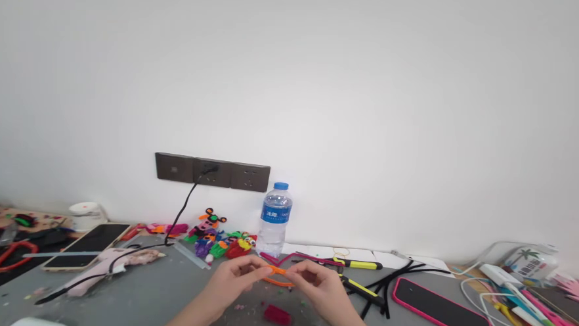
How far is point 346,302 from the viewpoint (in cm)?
27.2

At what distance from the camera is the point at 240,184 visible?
1.501 ft

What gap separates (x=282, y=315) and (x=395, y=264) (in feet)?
1.034

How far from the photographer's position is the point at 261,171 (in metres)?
0.449

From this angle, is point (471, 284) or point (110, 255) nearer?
point (110, 255)

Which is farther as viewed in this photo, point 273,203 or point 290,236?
point 290,236

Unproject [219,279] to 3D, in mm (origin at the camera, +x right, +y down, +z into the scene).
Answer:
(-102, 226, 281)

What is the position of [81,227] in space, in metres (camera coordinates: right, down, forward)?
(-0.514, 0.210, 0.475)

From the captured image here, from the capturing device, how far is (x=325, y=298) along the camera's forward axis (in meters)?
0.272

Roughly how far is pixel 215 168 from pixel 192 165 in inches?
2.17

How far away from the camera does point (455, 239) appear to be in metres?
0.628

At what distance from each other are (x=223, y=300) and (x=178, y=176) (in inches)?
13.18

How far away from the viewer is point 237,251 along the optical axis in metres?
0.426

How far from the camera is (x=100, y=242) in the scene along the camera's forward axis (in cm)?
52.4

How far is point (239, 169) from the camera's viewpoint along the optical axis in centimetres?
44.4

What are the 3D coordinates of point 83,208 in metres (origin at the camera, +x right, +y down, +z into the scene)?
(-0.517, 0.152, 0.488)

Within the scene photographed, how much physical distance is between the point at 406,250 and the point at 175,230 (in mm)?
610

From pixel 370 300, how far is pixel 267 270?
0.228 meters

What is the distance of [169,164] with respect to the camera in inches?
17.78

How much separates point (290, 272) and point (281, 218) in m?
0.143
